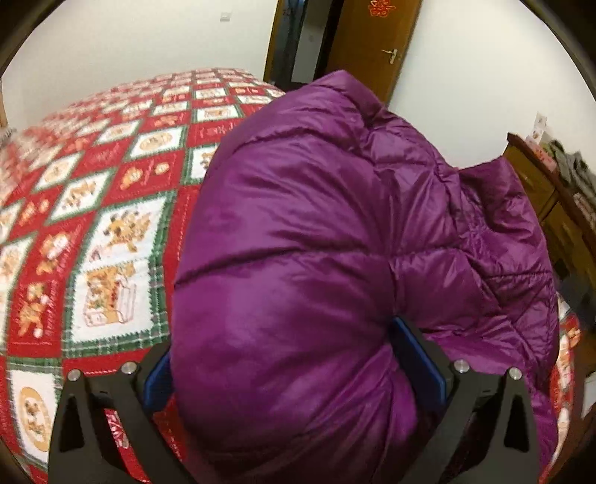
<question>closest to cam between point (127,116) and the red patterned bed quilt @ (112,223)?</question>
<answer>The red patterned bed quilt @ (112,223).</answer>
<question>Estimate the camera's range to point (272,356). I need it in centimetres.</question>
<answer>About 6.6 cm.</answer>
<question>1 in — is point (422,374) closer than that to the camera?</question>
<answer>No.</answer>
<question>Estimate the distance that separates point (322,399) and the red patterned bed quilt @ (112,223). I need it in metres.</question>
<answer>About 0.195 m.</answer>
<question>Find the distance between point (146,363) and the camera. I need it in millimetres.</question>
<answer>About 71 mm.</answer>
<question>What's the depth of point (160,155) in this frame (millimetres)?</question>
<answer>About 218 mm.</answer>
